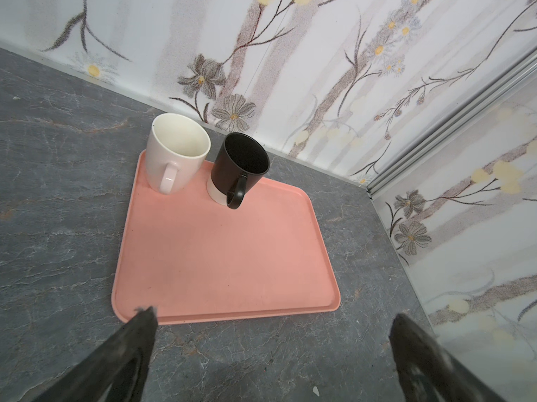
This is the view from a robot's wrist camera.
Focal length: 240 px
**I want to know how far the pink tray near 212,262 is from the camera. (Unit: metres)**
0.361 m.

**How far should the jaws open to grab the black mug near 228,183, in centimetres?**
7.4 cm.

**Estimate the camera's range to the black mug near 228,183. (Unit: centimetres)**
38.8 cm.

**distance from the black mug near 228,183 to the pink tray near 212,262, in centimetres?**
11.9 cm.

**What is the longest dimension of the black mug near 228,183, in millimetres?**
122 mm.

